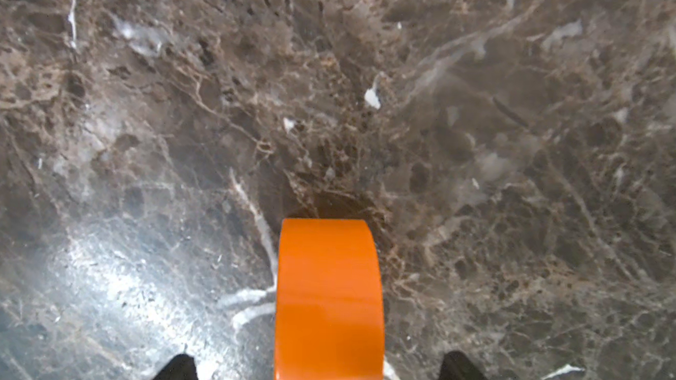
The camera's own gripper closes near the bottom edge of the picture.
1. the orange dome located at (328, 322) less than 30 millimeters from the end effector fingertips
Yes.
